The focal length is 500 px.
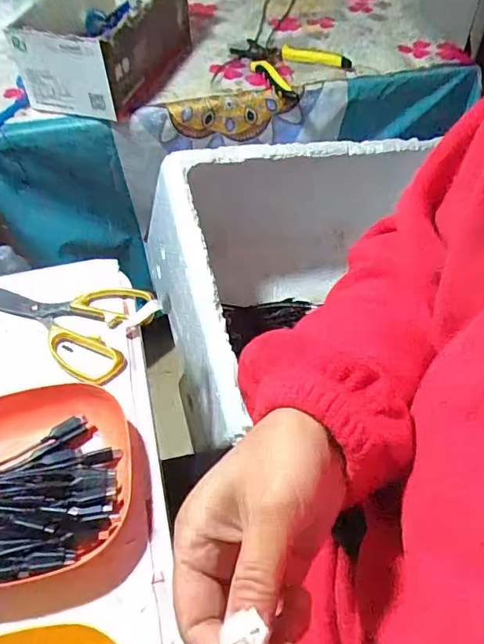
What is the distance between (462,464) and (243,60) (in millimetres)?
655

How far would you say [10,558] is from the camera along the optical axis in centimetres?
30.9

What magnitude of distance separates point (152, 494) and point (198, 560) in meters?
0.146

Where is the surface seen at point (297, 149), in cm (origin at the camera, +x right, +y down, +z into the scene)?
(6.7, -20.5, 60.3)

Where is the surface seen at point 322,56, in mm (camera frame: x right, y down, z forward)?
(109, -358, 690)

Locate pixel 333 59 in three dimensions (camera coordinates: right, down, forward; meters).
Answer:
(0.124, -0.353, 0.687)

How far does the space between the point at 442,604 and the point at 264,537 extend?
0.283ft

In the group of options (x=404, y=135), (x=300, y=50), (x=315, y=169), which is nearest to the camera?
(x=315, y=169)

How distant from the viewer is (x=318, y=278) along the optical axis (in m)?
0.805

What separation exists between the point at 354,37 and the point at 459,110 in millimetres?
193

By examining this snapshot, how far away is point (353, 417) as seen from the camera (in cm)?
24.7

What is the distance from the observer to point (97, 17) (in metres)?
0.672

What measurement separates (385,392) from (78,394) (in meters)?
0.236

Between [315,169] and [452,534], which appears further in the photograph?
[315,169]

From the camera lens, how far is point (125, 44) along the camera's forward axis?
0.602 m

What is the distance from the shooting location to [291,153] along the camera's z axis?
23.63 inches

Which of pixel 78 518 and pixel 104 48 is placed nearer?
pixel 78 518

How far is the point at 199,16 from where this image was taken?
782 millimetres

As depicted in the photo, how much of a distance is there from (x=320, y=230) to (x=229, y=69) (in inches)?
9.93

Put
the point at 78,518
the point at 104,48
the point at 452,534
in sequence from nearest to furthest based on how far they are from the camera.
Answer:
the point at 452,534 → the point at 78,518 → the point at 104,48

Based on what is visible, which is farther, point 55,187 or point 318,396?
point 55,187

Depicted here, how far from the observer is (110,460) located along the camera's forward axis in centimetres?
36.2

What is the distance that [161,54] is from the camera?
2.218 feet
